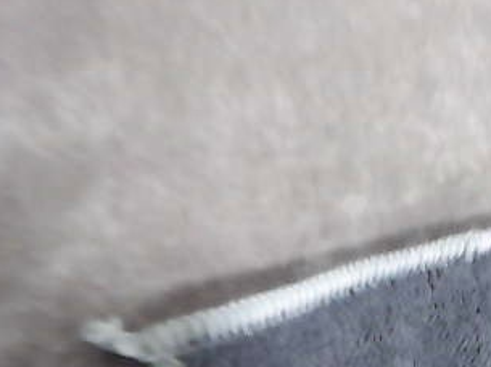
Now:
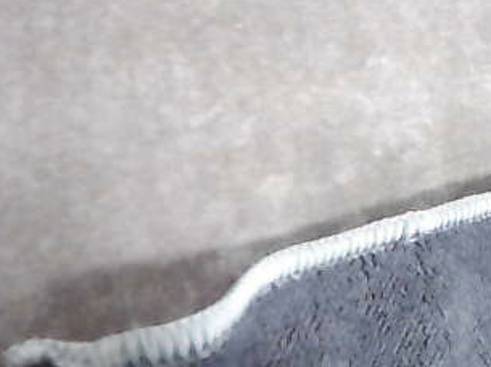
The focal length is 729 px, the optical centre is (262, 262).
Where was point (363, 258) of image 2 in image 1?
[429, 271]
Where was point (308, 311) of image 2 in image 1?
[382, 315]
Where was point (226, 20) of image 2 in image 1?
[318, 58]
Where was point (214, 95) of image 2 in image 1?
[307, 123]
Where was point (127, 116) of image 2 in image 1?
[238, 138]
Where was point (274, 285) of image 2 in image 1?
[352, 290]
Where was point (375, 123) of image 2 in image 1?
[439, 152]
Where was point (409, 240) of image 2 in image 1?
[469, 257]
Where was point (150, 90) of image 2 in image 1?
[257, 117]
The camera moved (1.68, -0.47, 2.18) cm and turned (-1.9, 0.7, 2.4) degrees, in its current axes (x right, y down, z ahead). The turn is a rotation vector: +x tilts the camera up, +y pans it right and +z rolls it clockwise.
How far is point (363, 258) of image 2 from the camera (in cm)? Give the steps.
Match in image 1: (429, 271)
Lens distortion: small
Without the rotation = (429, 271) rotated by (1.9, -0.7, -2.4) degrees = (419, 240)
Parallax in x = 419 - 363 = 56 px
Pixels from centre = 419 - 262 = 157 px
Depth = (focal length * move right - pixels from centre * move ahead) / parallax = (729 * 1.68 - 157 * 2.18) / 56 = (1224.72 - 342.26) / 56 = 882.46 / 56 = 15.8 cm
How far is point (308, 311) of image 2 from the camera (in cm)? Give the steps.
Match in image 1: (382, 315)
Lens distortion: small
Without the rotation = (382, 315) rotated by (1.9, -0.7, -2.4) degrees = (374, 286)
Parallax in x = 374 - 308 = 66 px
Pixels from centre = 374 - 262 = 112 px
Depth = (focal length * move right - pixels from centre * move ahead) / parallax = (729 * 1.68 - 112 * 2.18) / 66 = (1224.72 - 244.16) / 66 = 980.56 / 66 = 14.9 cm
